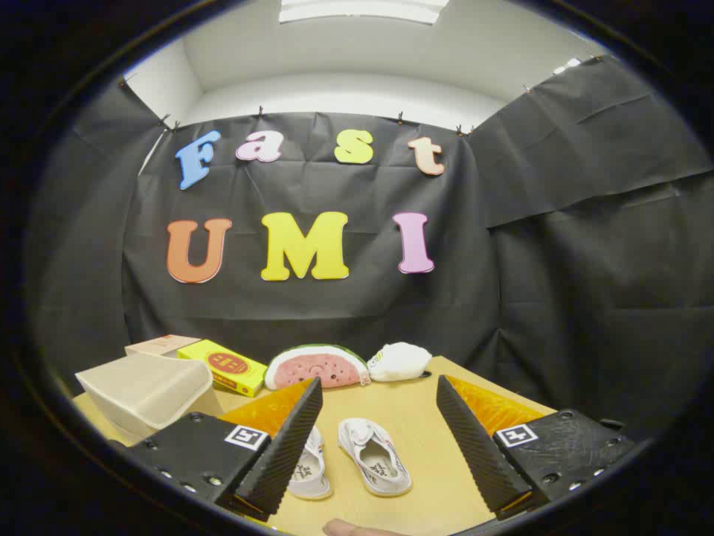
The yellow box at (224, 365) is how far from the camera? Its depth is about 57 cm.
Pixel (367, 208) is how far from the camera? Its depth is about 106 cm.
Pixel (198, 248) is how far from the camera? Its depth is about 91 cm.
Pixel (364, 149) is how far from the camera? Its depth is about 110 cm.
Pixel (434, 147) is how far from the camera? Its depth is about 114 cm.
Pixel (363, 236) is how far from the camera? Its depth is about 103 cm.
